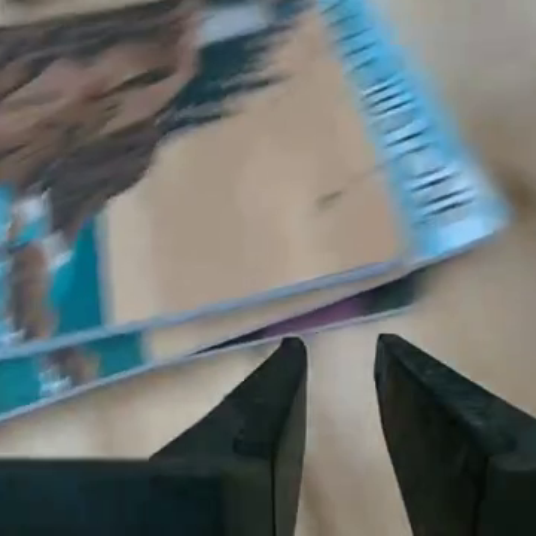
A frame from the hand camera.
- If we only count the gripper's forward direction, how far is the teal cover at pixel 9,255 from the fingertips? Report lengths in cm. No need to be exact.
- Approx. 6 cm
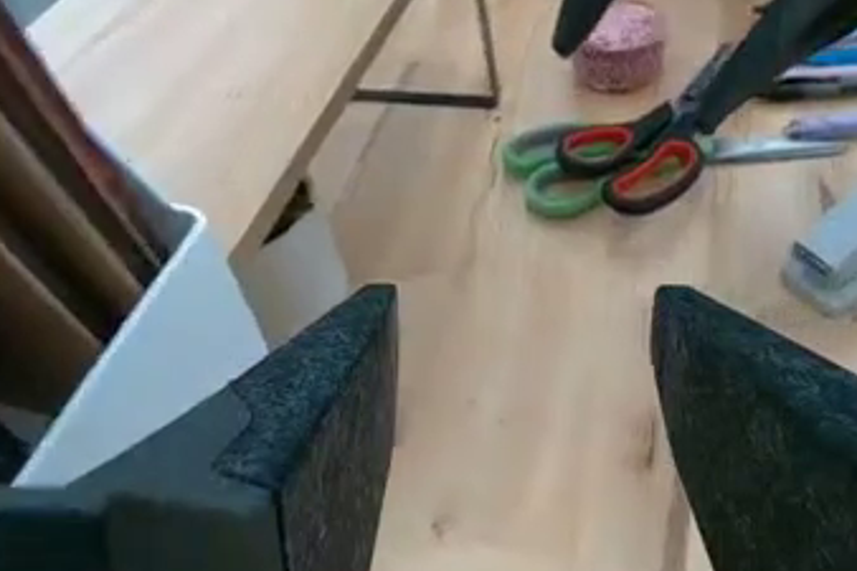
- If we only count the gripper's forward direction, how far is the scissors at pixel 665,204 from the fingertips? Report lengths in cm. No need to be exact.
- Approx. 32 cm
